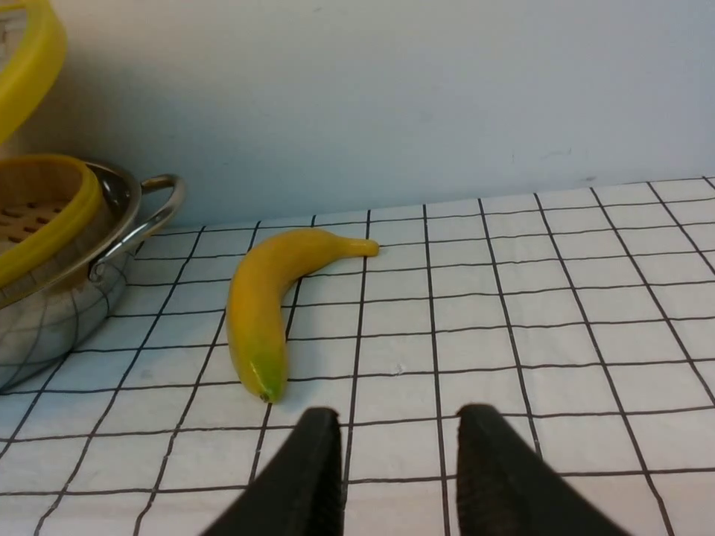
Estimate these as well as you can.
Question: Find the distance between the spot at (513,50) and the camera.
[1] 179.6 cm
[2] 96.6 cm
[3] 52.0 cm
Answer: [3] 52.0 cm

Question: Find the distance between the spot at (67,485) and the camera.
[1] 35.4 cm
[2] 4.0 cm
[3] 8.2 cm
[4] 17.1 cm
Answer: [1] 35.4 cm

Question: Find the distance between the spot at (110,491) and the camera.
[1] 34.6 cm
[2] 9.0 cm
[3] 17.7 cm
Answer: [1] 34.6 cm

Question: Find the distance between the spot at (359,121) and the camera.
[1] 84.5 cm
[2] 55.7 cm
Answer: [2] 55.7 cm

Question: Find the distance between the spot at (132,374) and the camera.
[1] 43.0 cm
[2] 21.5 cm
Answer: [1] 43.0 cm

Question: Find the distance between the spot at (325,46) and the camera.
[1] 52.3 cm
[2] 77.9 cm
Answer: [1] 52.3 cm

